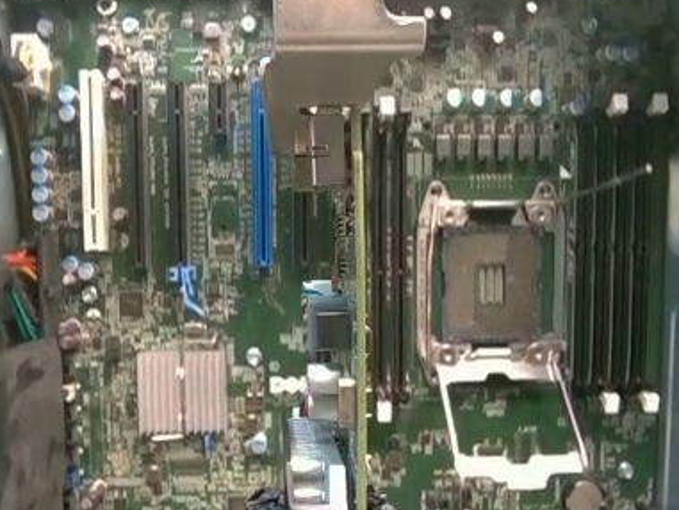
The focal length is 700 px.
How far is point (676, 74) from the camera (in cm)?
34.4
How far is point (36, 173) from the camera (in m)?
0.340
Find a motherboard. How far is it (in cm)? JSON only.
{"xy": [205, 323], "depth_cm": 35.6}
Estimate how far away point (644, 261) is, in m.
0.358
